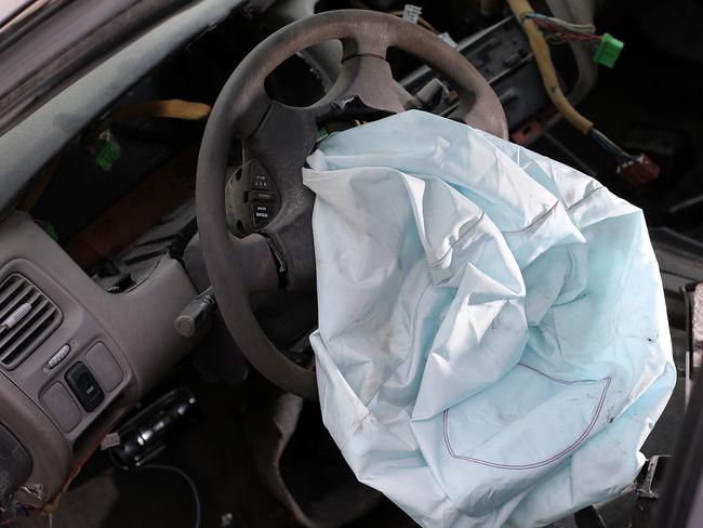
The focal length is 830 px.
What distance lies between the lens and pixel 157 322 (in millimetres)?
1263

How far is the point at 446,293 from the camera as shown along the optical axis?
3.34 ft

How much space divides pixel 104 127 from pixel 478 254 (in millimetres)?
704

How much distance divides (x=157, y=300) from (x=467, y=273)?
52 centimetres

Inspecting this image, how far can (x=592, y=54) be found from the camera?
1.70 m

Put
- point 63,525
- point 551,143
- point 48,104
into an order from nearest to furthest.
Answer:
point 48,104
point 63,525
point 551,143

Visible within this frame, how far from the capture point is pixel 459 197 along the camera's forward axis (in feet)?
3.28

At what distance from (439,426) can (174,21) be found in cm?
74

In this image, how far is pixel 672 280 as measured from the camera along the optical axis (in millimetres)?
1523

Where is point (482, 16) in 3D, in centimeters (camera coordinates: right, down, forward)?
(29, -54, 182)

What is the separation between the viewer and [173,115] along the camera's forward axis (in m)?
1.51

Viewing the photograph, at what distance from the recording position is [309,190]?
111cm

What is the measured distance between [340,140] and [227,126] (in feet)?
0.60

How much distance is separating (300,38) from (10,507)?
0.82 meters

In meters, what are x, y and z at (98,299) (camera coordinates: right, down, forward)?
(-0.36, 0.05, 1.20)

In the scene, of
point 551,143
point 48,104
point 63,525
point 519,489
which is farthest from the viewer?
point 551,143

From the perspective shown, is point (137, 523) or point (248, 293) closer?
point (248, 293)

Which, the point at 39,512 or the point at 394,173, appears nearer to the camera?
the point at 394,173

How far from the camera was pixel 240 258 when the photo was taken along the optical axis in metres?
1.03

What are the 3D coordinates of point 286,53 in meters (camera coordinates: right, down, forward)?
(-0.08, -0.27, 1.07)

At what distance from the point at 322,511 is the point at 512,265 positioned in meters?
0.76

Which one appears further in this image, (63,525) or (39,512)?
(63,525)

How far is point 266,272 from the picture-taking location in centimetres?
106
